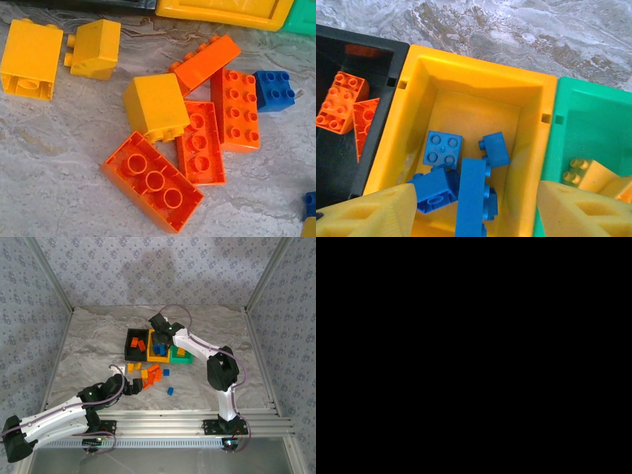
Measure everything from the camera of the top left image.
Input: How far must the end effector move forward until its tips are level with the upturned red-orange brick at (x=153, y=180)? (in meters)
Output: 0.097
